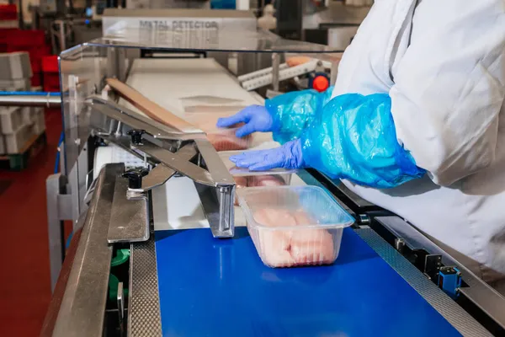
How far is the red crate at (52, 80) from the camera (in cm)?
617.2
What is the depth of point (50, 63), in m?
5.891
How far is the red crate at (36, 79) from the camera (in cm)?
655.5
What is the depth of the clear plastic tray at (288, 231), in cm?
88.6
